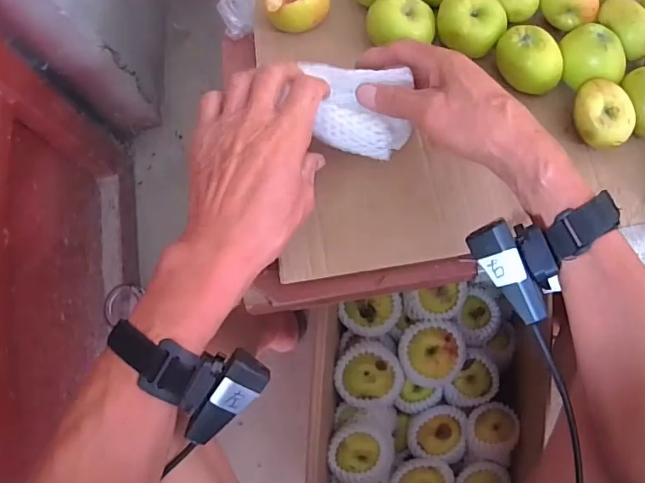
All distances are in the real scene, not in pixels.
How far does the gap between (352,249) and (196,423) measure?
0.185m

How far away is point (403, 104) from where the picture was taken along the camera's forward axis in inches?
14.20

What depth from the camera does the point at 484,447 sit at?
60.8cm

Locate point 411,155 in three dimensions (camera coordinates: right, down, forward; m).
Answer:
(0.076, -0.074, 0.437)

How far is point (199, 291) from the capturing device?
0.302 meters

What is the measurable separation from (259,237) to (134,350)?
0.104 m

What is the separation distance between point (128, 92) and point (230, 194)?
63.6 cm

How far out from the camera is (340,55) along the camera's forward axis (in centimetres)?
47.8

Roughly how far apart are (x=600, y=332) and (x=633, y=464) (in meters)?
0.087

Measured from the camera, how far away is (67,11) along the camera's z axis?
64.9 cm

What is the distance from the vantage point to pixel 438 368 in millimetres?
621

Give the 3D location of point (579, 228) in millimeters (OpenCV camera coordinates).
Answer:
(157, -10, 292)

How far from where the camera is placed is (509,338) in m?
0.708

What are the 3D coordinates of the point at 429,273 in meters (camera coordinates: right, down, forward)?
(0.090, 0.026, 0.432)

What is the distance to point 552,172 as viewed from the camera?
30.0cm

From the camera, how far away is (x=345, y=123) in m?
0.385
